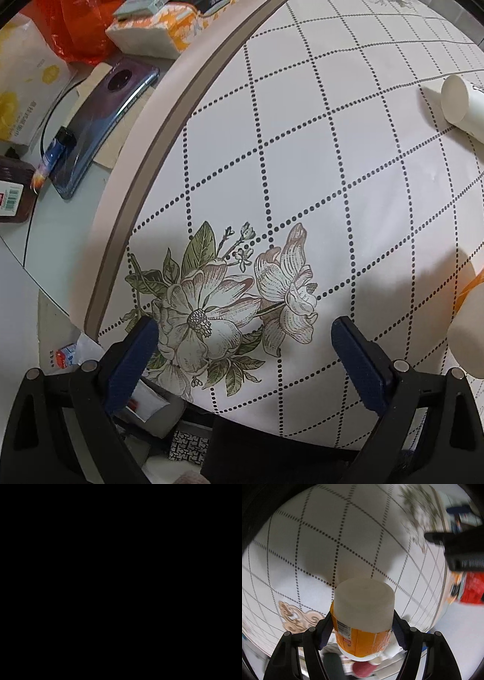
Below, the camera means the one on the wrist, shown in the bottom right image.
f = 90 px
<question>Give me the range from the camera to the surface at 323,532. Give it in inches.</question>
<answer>In this image, the depth of the surface at 323,532 is roughly 3.3 inches.</answer>
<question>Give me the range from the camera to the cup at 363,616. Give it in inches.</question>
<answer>In this image, the depth of the cup at 363,616 is roughly 2.9 inches.</answer>
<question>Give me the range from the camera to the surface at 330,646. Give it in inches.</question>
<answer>In this image, the depth of the surface at 330,646 is roughly 7.2 inches.</answer>
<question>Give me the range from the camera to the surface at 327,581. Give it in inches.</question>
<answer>In this image, the depth of the surface at 327,581 is roughly 4.3 inches.</answer>
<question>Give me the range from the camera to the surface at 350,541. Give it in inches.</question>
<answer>In this image, the depth of the surface at 350,541 is roughly 3.8 inches.</answer>
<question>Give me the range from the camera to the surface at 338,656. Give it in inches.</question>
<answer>In this image, the depth of the surface at 338,656 is roughly 8.5 inches.</answer>
